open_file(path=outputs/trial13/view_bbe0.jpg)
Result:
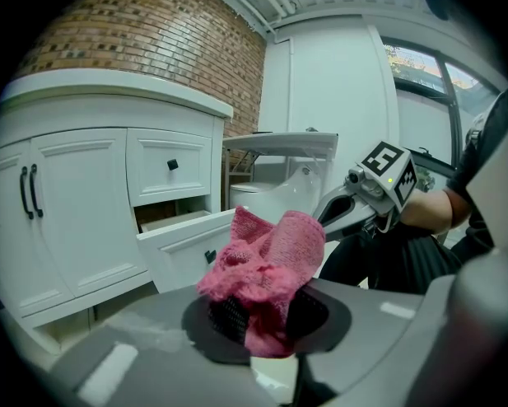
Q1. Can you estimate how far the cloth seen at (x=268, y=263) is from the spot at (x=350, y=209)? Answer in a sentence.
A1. They're about 17.3 cm apart.

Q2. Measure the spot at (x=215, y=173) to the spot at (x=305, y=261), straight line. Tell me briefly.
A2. Best guess: 50.4 cm.

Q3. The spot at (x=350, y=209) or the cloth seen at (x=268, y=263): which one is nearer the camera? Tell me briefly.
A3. The cloth seen at (x=268, y=263), I think.

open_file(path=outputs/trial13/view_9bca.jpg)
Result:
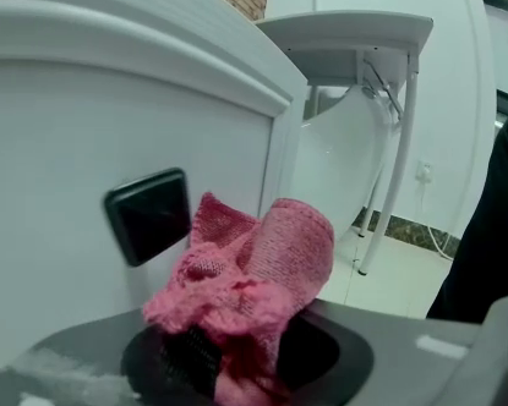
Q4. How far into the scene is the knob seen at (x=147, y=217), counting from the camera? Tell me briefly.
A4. 5.5 cm.

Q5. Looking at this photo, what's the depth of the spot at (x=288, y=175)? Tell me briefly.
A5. About 17.3 cm from the camera.

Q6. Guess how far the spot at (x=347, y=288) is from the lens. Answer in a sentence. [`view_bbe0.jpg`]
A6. The depth is 5.4 cm.

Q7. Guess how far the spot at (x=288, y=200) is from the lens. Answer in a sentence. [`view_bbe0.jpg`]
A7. The spot at (x=288, y=200) sits about 72.7 cm away.

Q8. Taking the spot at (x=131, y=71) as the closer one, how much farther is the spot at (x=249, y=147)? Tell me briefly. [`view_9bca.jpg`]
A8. Estimated 7.4 cm.

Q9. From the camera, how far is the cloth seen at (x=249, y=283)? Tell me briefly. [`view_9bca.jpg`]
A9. Approximately 6.9 cm.

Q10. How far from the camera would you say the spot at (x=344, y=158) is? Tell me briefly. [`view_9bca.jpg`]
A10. 51.8 cm, roughly.

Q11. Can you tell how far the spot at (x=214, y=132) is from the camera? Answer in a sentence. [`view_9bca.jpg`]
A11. I'd estimate 8.9 cm.

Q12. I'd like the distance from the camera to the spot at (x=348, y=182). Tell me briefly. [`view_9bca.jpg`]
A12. 54.1 cm or so.

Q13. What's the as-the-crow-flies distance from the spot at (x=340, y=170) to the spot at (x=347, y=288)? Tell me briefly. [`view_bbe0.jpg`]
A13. Best guess: 118.2 cm.

